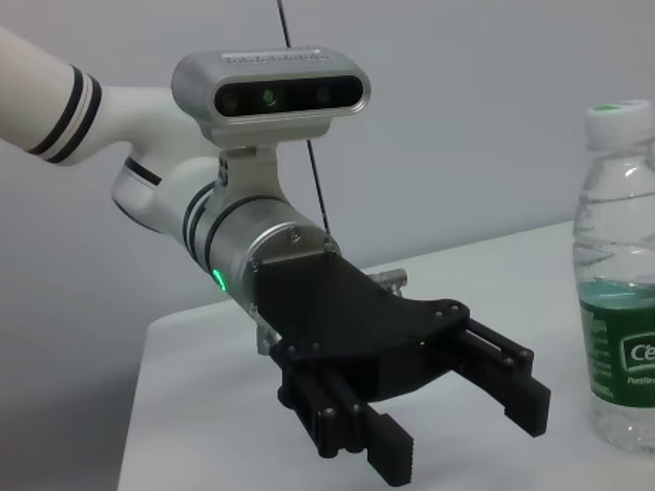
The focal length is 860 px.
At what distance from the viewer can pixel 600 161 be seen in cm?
42.4

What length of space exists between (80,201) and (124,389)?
0.195 m

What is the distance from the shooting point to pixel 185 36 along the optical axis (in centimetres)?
82.2

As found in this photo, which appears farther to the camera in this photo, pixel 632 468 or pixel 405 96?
pixel 405 96

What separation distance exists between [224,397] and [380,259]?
12.33 inches

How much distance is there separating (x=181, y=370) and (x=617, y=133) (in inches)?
16.57

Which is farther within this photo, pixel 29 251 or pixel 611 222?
pixel 29 251

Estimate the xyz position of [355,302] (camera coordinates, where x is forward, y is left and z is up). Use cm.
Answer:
(39.4, -1.3, -2.6)

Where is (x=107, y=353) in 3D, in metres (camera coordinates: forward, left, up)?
(0.882, 0.220, -0.108)

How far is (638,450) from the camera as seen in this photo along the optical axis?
444 mm

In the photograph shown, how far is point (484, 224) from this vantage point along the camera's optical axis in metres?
0.905

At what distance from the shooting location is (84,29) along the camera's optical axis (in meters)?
0.809

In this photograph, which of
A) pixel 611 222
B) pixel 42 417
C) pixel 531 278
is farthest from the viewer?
pixel 42 417

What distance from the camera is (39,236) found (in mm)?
846

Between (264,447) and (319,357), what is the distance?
0.205m

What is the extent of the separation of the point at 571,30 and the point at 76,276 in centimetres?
55.1

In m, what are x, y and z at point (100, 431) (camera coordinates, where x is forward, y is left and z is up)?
(0.899, 0.230, -0.190)

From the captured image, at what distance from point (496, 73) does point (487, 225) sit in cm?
15.9

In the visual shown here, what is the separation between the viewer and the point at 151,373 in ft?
2.327

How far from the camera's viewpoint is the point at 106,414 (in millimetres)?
895

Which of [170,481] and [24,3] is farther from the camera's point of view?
[24,3]

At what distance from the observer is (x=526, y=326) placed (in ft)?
2.128

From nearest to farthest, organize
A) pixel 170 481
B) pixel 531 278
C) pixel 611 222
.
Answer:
pixel 611 222
pixel 170 481
pixel 531 278
